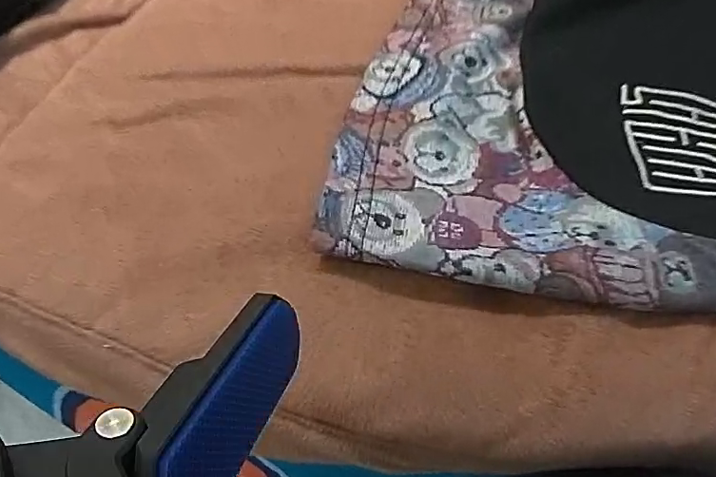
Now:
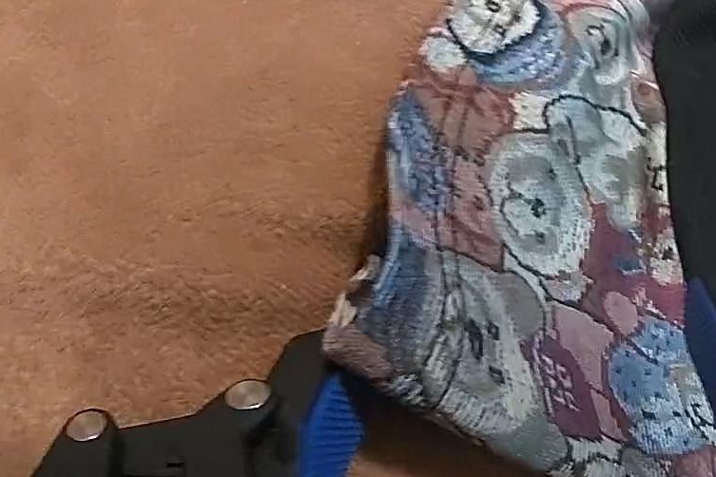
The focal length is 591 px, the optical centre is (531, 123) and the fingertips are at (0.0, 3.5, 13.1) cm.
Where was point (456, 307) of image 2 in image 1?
[363, 209]
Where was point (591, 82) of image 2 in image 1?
[463, 83]
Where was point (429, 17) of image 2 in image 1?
[354, 89]
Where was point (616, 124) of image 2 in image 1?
[490, 100]
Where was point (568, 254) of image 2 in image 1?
[464, 172]
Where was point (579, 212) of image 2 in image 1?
[470, 150]
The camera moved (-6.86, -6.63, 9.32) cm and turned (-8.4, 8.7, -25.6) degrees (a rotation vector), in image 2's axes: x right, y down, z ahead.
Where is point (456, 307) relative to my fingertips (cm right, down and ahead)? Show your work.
Match in image 1: (363, 209)
Lens distortion: small
With the camera's turn undone = (363, 209) rotated by (8.4, -8.7, 25.6) degrees = (261, 21)
Shift in y = 21 − 307 = -286 px
Pixels from centre = 21 − 123 = -102 px
Depth = (focal length × move down − pixels from centre × move ahead) / shift = (591 × (-6.63) − (-102) × 9.32) / (-286) = (-3918.33 − (-950.64)) / (-286) = -2967.69 / (-286) = 10.4 cm
Right of the camera ≈ -1.4 cm
Down from the camera ≈ 3.4 cm
From the fingertips = (right, down, depth) − fingertips = (-1.4, 3.4, 10.4) − (0.0, 3.5, 13.1) = (-1.4, -0.1, -2.7) cm
Between the fingers? maybe
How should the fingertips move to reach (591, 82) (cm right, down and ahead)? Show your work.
Match in image 1: (463, 83)
Lens distortion: small
With the camera's turn undone = (463, 83) rotated by (8.4, -8.7, 25.6) degrees = (415, -53)
Shift in x = 415 − 591 = -176 px
Pixels from centre = 415 − 531 = -116 px
Depth = (focal length × move right − pixels from centre × move ahead) / shift = (591 × (-6.86) − (-116) × 9.32) / (-176) = (-4054.26 − (-1081.12)) / (-176) = -2973.14 / (-176) = 16.9 cm
Right of the camera = (x − centre x) × depth / focal length = (591 − 531) × 16.9 / 591 = 1.7 cm
Down from the camera = (y − centre y) × depth / focal length = (82 − 123) × 16.9 / 591 = -1.2 cm
From the fingertips = (right, down, depth) − fingertips = (1.7, -1.2, 16.9) − (0.0, 3.5, 13.1) = (1.7, -4.7, 3.8) cm
Between the fingers? no
